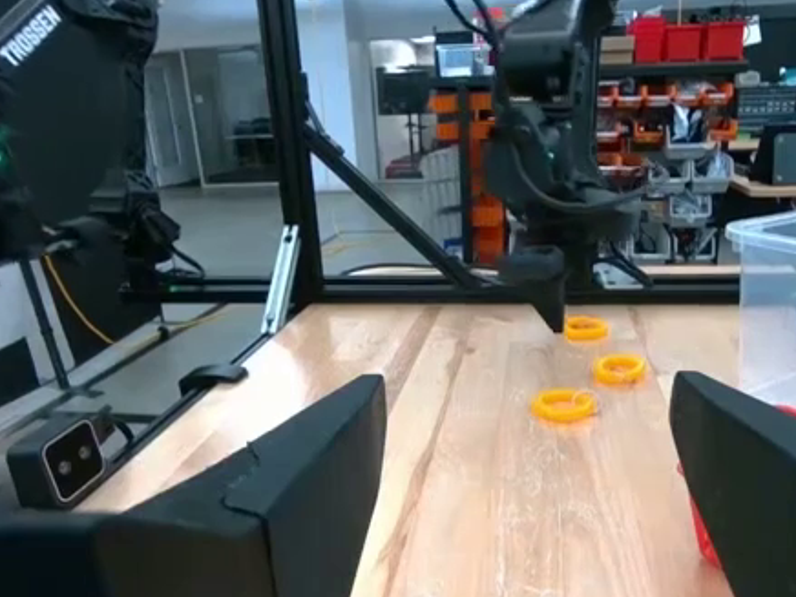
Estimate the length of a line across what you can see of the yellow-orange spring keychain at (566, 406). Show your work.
Actual size ≈ 5.4 cm
Endpoints: (532, 406), (596, 406)
Apparent size = 596 − 532 = 64 px
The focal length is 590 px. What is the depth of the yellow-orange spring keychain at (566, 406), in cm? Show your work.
Distance = focal length × actual size / apparent size = 590 × 5.4 / 64 = 49.8 cm
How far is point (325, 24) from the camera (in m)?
4.532
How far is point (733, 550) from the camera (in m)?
0.086
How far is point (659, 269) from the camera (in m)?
0.822
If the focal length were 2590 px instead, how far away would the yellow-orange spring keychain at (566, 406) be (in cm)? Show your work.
Distance = focal length × actual size / apparent size = 2590 × 5.4 / 64 = 218.5 cm
